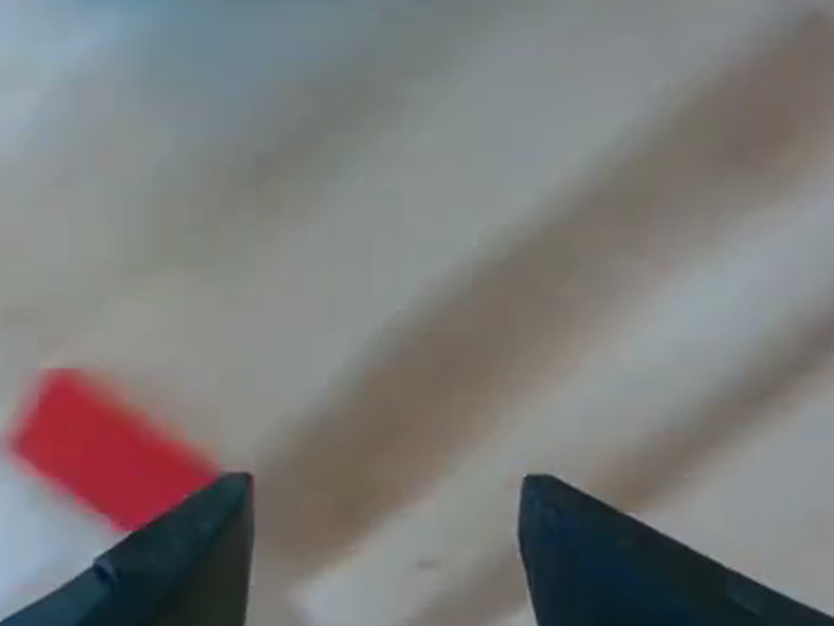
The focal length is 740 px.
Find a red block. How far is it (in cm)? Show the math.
Position in the image: (93, 446)
Endpoints: (78, 498), (136, 415)
Span in pixels = √((136 - 78)² + (498 - 415)²) = 101 px
True span ≈ 3.4 cm
Distance = focal length · true span / span in pixels = 740 · 3.4 / 101 = 24.9 cm
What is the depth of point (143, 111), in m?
0.24
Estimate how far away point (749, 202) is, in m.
0.21
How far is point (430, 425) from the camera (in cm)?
22.3
